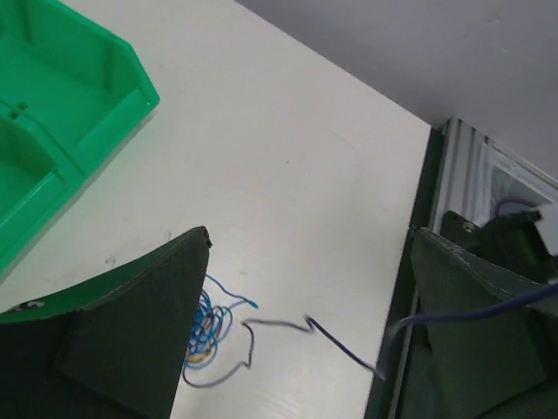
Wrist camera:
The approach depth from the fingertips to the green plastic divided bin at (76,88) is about 261 millimetres.
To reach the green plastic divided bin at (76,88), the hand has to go left.
